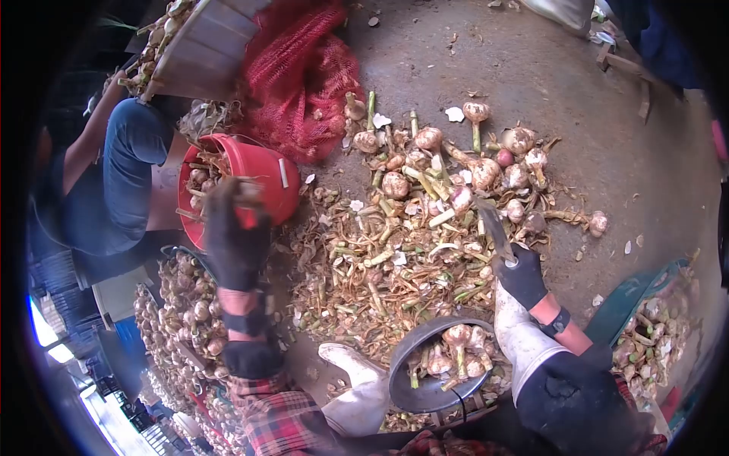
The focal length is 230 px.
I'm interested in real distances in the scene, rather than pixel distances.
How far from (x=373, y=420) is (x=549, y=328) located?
42.4cm

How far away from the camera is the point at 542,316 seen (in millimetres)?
285

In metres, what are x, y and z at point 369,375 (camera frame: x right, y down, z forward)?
(-0.030, 0.360, 0.525)

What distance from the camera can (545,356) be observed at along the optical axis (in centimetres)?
21.8

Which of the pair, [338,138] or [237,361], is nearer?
[237,361]

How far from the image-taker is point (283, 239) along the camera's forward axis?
609 mm

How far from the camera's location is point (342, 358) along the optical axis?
0.554 meters

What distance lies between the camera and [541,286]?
11.93 inches

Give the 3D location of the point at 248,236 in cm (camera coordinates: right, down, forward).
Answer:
(-15.2, 0.2, 23.9)

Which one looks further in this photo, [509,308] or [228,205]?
[509,308]

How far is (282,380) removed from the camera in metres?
0.268

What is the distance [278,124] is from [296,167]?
0.136 meters

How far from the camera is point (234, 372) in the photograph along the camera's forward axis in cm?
22.5

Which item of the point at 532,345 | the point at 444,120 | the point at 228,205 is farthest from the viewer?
the point at 444,120

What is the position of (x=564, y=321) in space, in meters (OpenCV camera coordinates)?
(0.282, 0.132, 0.256)

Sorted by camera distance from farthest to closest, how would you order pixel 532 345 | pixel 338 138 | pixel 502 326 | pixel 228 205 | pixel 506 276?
1. pixel 338 138
2. pixel 502 326
3. pixel 506 276
4. pixel 532 345
5. pixel 228 205

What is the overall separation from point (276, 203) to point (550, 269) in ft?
2.117

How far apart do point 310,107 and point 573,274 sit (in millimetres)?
773

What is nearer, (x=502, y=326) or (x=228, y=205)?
(x=228, y=205)

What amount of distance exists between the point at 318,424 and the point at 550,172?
2.061 feet

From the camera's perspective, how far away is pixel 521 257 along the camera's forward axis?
12.74 inches

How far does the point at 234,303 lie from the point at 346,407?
0.355 meters

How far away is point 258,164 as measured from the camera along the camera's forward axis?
1.327 ft
